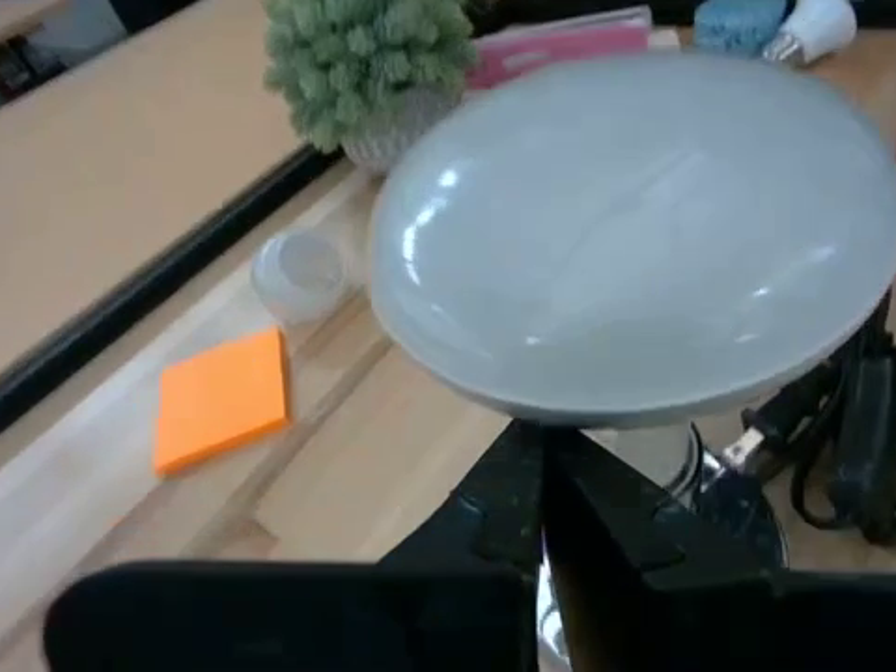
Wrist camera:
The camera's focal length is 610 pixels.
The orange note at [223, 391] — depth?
~13.3 inches.
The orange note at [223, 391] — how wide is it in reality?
~3.0 inches.
